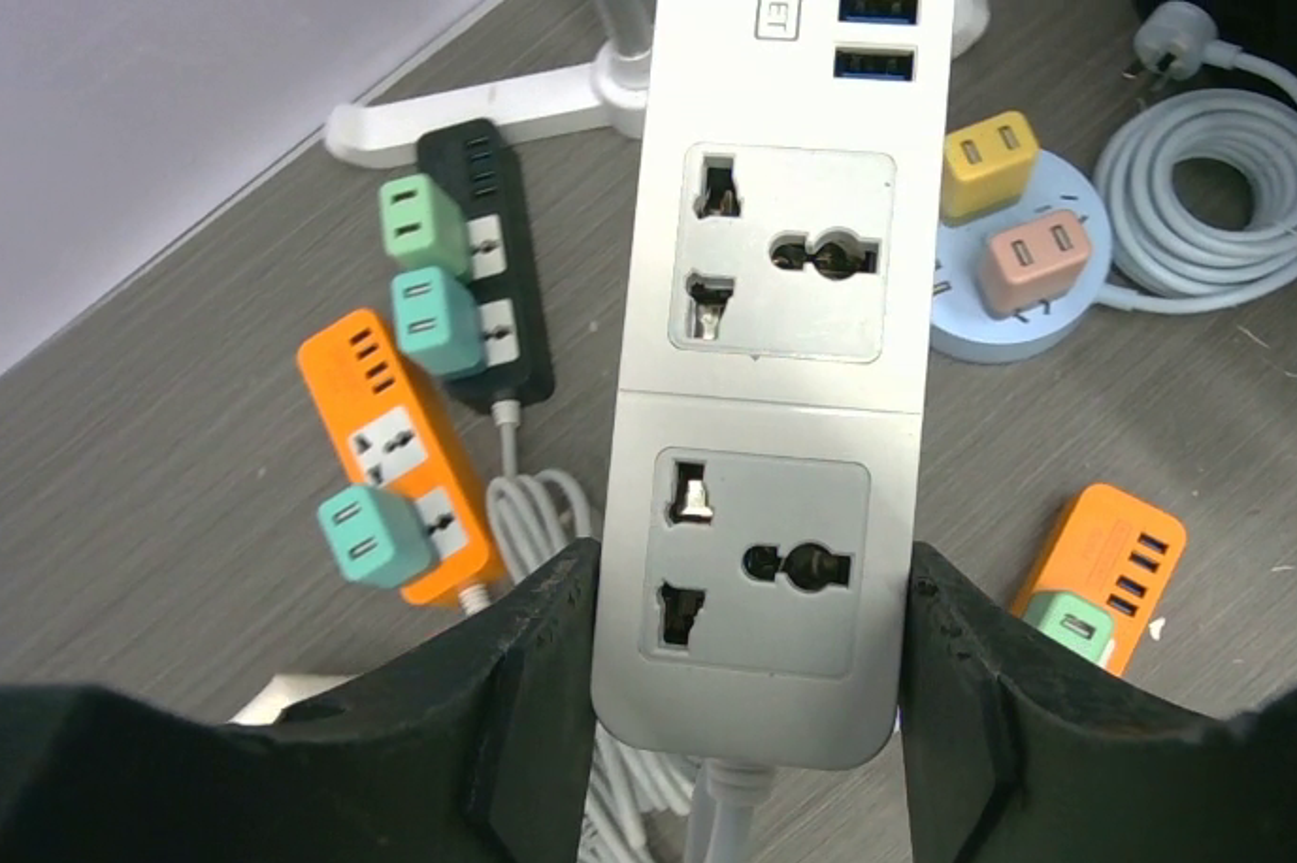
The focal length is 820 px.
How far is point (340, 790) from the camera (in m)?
0.054
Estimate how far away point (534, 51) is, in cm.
48.6
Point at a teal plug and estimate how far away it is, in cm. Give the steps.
Location: (370, 522)
Edges: (353, 487), (399, 586)
Size in the image = sqrt((399 - 353)^2 + (586 - 487)^2) = 109 px
Physical size ≈ 4.9 cm
Depth = focal length * physical size / size in the image = 820 * 4.9 / 109 = 36.9 cm
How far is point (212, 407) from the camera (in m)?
0.461
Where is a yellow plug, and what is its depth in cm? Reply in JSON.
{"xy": [992, 149], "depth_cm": 35.8}
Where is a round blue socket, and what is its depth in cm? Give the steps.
Location: (981, 338)
Edges: (979, 219), (1064, 338)
Size in the image = sqrt((1064 - 979)^2 + (338 - 219)^2) = 146 px
Physical size ≈ 7.2 cm
Depth = focal length * physical size / size in the image = 820 * 7.2 / 146 = 40.4 cm
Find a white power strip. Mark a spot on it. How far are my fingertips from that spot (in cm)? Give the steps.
Where the fingertips would meet: at (742, 555), depth ≈ 14.9 cm
White power strip: at (781, 277), depth ≈ 12.6 cm
Forward = object depth - fingertip depth = 12.6 - 14.9 = -2.3 cm
Right of the fingertips ≈ 0.6 cm
Down from the fingertips ≈ -4.6 cm
Total distance = sqrt(forward^2 + right^2 + down^2) = sqrt((-2.3)^2 + 0.6^2 + (-4.6)^2) = 5.2 cm
